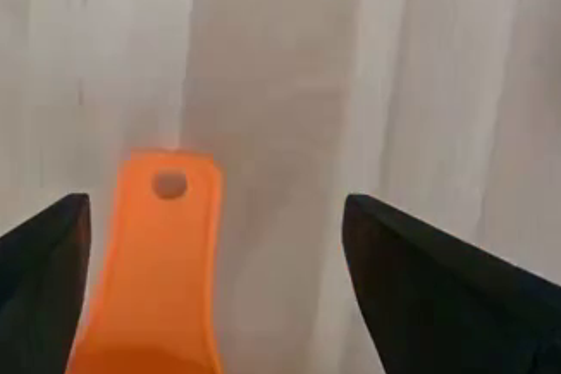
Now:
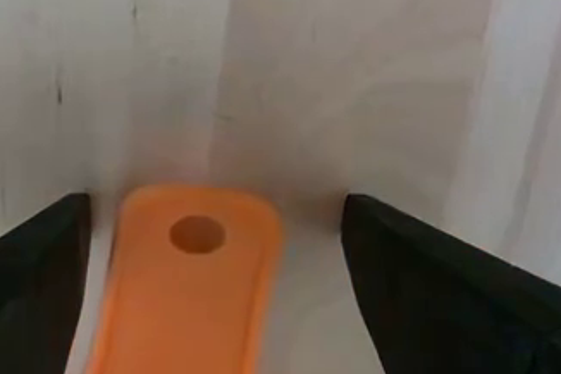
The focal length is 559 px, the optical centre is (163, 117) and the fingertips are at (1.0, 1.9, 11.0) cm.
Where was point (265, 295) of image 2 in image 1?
[215, 232]
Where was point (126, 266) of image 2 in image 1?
[122, 209]
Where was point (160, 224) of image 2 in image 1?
[145, 177]
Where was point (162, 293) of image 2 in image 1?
[148, 226]
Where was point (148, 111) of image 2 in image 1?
[138, 108]
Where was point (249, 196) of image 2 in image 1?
[204, 158]
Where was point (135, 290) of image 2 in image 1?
[128, 228]
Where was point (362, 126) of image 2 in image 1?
[276, 117]
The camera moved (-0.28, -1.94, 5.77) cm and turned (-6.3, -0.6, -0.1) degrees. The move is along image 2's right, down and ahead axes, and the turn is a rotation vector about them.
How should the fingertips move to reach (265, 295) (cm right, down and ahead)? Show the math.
Match in image 1: (215, 232)
Lens distortion: small
Without the rotation = (215, 232) rotated by (6.3, 0.6, 0.1) degrees = (220, 169)
Parallax in y = 169 − 295 = -126 px
Pixels from centre = 169 − 117 = 52 px
Depth = (focal length × move down − pixels from centre × move ahead) / parallax = (559 × (-1.94) − 52 × 5.77) / (-126) = (-1084.46 − 300.04) / (-126) = -1384.5 / (-126) = 11.0 cm
Right of the camera = (x − centre x) × depth / focal length = (265 − 163) × 11.0 / 559 = 2.0 cm
Down from the camera = (y − centre y) × depth / focal length = (295 − 117) × 11.0 / 559 = 3.5 cm
From the fingertips = (right, down, depth) − fingertips = (2.0, 3.5, 11.0) − (1.0, 1.9, 11.0) = (1.0, 1.6, 0.0) cm
Would the fingertips close on that exact spot? maybe
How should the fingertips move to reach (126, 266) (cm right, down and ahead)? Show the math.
Match in image 1: (122, 209)
Lens distortion: small
Without the rotation = (122, 209) rotated by (6.3, 0.6, 0.1) degrees = (128, 147)
Parallax in y = 147 − 266 = -119 px
Pixels from centre = 147 − 117 = 30 px
Depth = (focal length × move down − pixels from centre × move ahead) / parallax = (559 × (-1.94) − 30 × 5.77) / (-119) = (-1084.46 − 173.1) / (-119) = -1257.56 / (-119) = 10.6 cm
Right of the camera = (x − centre x) × depth / focal length = (126 − 163) × 10.6 / 559 = -0.7 cm
Down from the camera = (y − centre y) × depth / focal length = (266 − 117) × 10.6 / 559 = 2.8 cm
From the fingertips = (right, down, depth) − fingertips = (-0.7, 2.8, 10.6) − (1.0, 1.9, 11.0) = (-1.7, 0.9, -0.4) cm
Would the fingertips close on that exact spot? yes
